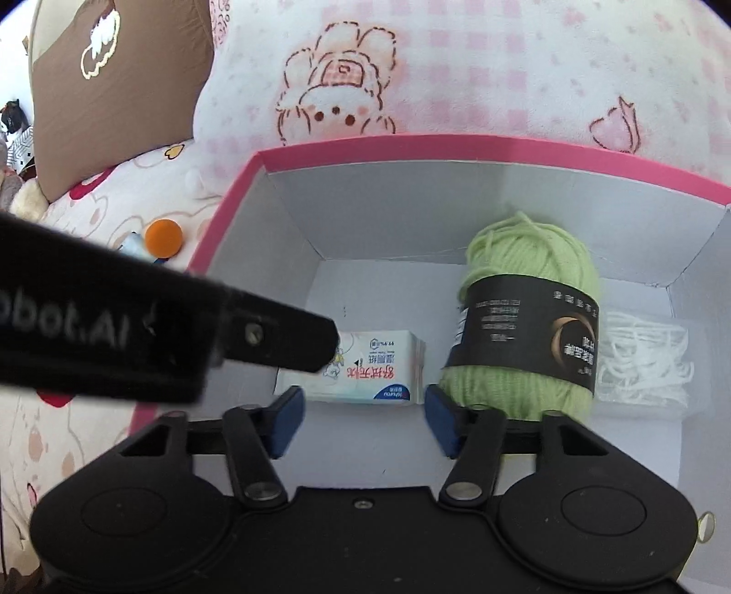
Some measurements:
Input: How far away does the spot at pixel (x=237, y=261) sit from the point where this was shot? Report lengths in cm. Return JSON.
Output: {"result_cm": 17.0}
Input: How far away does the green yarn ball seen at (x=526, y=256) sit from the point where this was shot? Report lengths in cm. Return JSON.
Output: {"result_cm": 14.1}
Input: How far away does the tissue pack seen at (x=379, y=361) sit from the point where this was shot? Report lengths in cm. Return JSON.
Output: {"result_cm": 19.1}
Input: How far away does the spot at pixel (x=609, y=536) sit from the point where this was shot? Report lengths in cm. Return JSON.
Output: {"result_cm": 3.7}
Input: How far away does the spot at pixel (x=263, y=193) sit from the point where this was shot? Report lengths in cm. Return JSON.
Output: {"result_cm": 18.1}
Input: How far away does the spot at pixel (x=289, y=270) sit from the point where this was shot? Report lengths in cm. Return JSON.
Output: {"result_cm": 22.2}
